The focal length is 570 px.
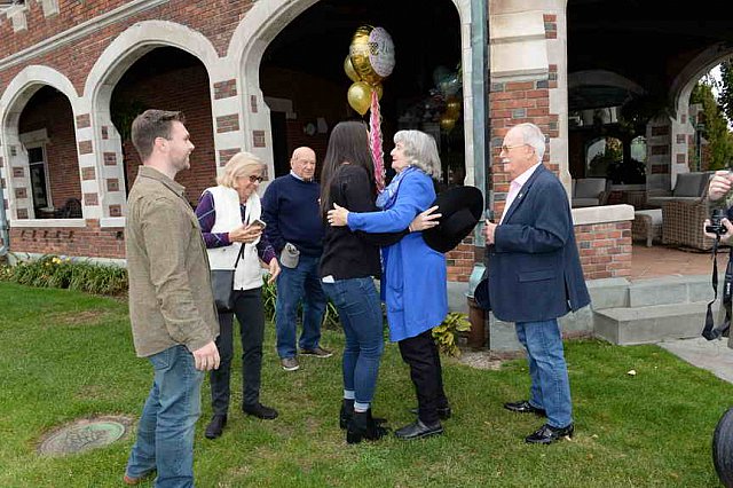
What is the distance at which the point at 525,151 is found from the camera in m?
3.18

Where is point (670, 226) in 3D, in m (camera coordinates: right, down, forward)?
(3.97, -0.23, 7.49)

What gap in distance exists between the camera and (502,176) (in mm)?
5082

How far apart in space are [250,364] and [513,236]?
1.89 m

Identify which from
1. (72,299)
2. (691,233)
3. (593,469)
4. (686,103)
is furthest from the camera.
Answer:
(686,103)

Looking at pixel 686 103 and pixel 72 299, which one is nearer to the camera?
pixel 72 299

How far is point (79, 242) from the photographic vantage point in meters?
9.97

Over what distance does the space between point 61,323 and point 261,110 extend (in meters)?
3.57

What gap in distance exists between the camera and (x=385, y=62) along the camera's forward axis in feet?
22.3

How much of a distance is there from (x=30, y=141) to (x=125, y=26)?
8.07m

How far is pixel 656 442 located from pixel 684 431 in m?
0.25

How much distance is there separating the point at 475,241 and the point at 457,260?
0.34m

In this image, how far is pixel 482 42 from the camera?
493 cm

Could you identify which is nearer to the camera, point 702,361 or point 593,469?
point 593,469

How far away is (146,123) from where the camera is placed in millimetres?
2490

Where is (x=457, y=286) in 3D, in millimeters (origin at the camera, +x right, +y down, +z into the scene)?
(882, 416, 5555)

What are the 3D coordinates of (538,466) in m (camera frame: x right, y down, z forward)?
(0.92, 1.19, 3.06)

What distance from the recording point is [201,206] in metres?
3.46

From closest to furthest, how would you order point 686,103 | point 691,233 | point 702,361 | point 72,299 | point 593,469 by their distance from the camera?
point 593,469 → point 702,361 → point 691,233 → point 72,299 → point 686,103

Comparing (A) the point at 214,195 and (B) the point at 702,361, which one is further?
(B) the point at 702,361

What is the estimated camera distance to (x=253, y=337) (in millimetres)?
3721

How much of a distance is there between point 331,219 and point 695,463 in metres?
2.32

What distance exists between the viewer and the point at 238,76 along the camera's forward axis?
702 centimetres
